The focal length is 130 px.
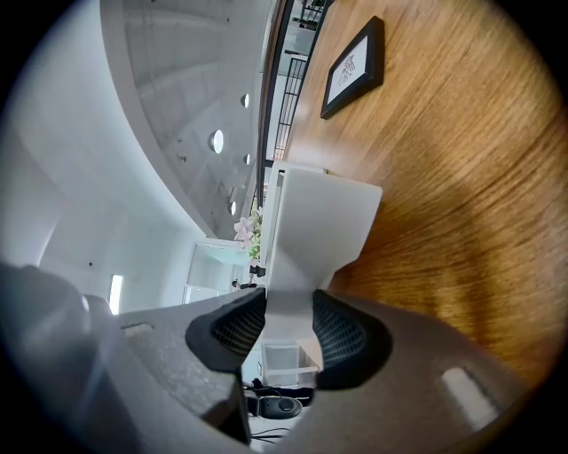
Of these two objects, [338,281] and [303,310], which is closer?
[303,310]

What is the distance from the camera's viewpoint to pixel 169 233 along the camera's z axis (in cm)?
256.3

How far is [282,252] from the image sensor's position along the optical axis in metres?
0.100

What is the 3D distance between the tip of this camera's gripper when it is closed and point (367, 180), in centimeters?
12.6

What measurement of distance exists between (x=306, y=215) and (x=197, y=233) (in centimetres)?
337.2

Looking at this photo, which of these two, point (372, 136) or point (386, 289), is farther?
point (372, 136)

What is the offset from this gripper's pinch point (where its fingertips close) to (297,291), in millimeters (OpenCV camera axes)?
(17, 4, 1)

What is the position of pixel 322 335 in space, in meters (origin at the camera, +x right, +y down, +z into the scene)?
(0.030, 0.090, 0.088)

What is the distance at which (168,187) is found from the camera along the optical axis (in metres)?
1.385

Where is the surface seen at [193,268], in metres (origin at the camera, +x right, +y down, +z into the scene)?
(-2.076, 0.981, 2.596)

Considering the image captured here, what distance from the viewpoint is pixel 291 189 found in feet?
0.293

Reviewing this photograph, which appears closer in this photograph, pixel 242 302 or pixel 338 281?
pixel 242 302

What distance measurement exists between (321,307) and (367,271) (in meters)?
0.048

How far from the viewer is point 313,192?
88 millimetres

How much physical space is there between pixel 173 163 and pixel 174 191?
1.708 metres

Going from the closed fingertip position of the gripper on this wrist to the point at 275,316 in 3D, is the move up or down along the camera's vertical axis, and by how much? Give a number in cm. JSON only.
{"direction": "down", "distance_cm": 3.4}

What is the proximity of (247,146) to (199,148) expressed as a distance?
317.8cm

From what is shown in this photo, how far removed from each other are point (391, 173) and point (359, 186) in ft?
0.097

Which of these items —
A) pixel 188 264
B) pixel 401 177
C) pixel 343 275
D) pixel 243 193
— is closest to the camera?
pixel 401 177

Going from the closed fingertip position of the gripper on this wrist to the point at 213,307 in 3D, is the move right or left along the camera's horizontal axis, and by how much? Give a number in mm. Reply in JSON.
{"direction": "left", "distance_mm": 36}

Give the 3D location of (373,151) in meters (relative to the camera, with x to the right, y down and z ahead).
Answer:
(0.081, -0.068, 0.102)

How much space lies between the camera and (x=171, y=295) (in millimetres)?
2105

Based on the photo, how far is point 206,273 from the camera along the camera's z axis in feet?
10.081

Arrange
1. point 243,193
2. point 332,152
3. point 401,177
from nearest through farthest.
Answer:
point 401,177, point 332,152, point 243,193

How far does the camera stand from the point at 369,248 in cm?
10.1

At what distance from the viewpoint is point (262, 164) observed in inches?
45.81

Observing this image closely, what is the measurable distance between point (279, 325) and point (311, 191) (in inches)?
5.15
